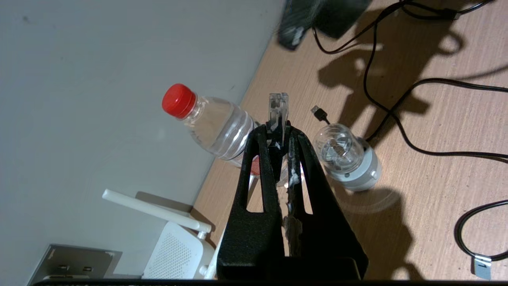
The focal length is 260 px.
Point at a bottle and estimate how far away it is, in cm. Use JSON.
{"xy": [219, 124], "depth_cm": 28.1}
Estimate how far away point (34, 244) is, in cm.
33.5
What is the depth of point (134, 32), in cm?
38.2
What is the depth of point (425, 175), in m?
0.286
